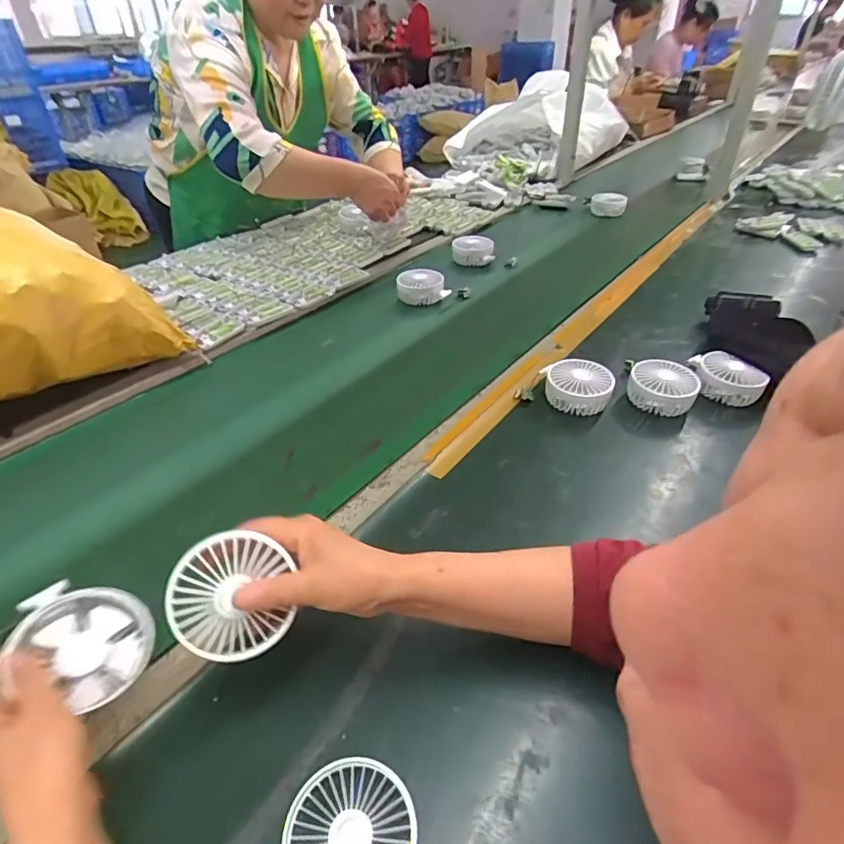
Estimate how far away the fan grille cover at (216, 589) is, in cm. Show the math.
Opposite edges: (231, 529), (231, 664)
Actual size: about 9.5 cm
Apparent size = 664 - 529 = 135 px
Focal length: about 530 px
Depth = focal length * actual size / apparent size = 530 * 9.5 / 135 = 37.3 cm
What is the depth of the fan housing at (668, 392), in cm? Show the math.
Opposite edges: (626, 388), (701, 388)
Actual size: about 10.4 cm
Apparent size = 701 - 626 = 75 px
Depth = focal length * actual size / apparent size = 530 * 10.4 / 75 = 73.5 cm
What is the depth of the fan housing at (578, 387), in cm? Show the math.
Opposite edges: (544, 386), (615, 386)
Actual size: about 9.8 cm
Apparent size = 615 - 544 = 71 px
Depth = focal length * actual size / apparent size = 530 * 9.8 / 71 = 73.2 cm
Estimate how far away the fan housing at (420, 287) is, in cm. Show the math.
Opposite edges: (396, 291), (451, 291)
Actual size: about 10.4 cm
Apparent size = 451 - 396 = 55 px
Depth = focal length * actual size / apparent size = 530 * 10.4 / 55 = 100.2 cm
